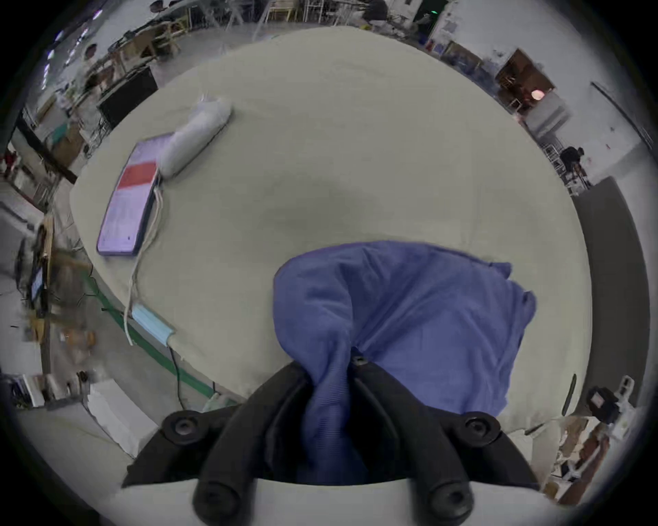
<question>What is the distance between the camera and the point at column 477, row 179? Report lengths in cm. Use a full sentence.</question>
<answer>The range from the camera to the point at column 477, row 179 is 27.1 cm.</answer>
